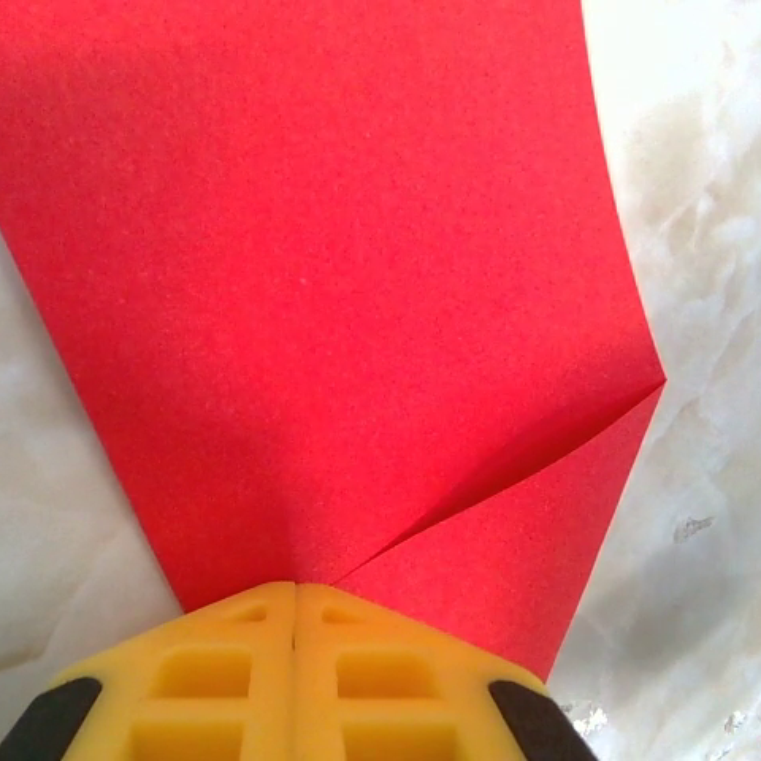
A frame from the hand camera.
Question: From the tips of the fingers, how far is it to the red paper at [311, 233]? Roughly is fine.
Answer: 6 cm

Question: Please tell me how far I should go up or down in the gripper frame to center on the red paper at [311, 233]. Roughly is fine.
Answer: 5 cm up

